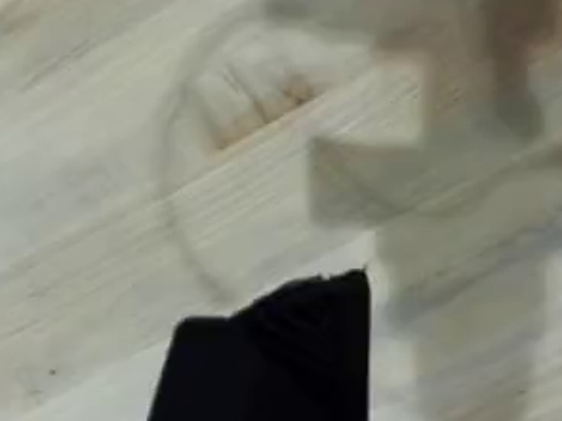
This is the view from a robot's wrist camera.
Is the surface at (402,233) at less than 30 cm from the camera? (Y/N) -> N
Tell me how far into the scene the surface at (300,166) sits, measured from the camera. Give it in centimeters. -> 45.0 cm
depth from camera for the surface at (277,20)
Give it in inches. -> 17.2 in
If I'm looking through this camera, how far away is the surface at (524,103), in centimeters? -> 42.5 cm
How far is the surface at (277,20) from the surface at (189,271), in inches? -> 6.8 in
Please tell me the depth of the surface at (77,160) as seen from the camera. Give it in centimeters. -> 46.8 cm
